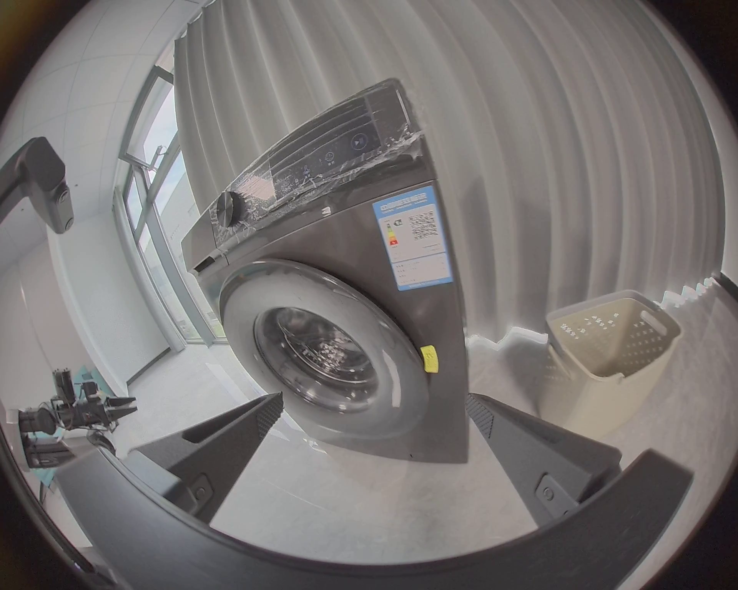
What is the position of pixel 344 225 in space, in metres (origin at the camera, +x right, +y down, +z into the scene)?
(-0.030, -0.081, 0.227)

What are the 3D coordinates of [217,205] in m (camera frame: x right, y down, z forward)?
(-0.255, -0.148, 0.266)

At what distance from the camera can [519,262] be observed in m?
0.676

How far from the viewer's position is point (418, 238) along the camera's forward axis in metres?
0.209

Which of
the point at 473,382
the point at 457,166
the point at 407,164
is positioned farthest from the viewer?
the point at 473,382

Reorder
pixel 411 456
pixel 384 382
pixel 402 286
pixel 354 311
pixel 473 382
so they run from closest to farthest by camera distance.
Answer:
pixel 402 286, pixel 354 311, pixel 384 382, pixel 411 456, pixel 473 382

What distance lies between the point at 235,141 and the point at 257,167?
0.851m

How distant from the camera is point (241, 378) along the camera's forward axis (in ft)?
4.096

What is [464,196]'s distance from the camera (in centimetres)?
62.4

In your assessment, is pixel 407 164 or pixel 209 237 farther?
pixel 209 237

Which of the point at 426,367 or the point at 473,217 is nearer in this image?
the point at 426,367

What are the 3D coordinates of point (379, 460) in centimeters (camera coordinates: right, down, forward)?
(3.3, 54.9, 53.7)

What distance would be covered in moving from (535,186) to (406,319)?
0.705 m

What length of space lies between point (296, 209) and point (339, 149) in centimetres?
9.3

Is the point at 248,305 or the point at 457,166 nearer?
the point at 248,305

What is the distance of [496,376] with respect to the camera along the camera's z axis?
0.674 metres

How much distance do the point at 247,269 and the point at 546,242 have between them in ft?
2.998

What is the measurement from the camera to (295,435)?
2.339 ft

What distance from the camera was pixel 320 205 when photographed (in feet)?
0.731

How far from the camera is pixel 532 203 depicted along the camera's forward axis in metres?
0.546

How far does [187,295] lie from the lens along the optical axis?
1907 millimetres

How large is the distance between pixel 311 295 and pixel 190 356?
2.970m

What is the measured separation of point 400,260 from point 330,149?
147 millimetres
